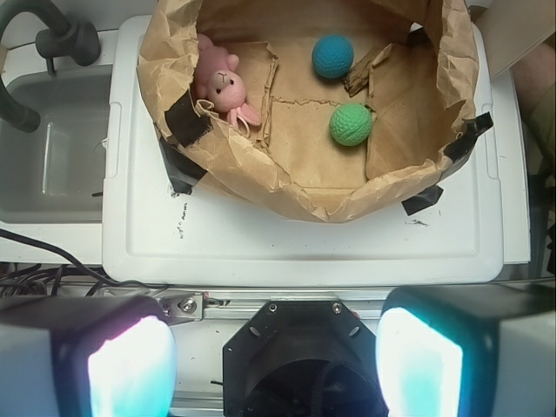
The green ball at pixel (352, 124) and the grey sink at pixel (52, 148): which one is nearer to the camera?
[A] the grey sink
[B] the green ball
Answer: B
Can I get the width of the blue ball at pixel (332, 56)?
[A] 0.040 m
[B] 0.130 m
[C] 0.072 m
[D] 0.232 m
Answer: A
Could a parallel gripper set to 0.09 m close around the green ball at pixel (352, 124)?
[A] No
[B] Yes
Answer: B
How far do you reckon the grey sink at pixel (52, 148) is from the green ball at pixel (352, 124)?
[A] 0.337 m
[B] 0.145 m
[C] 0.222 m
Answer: A
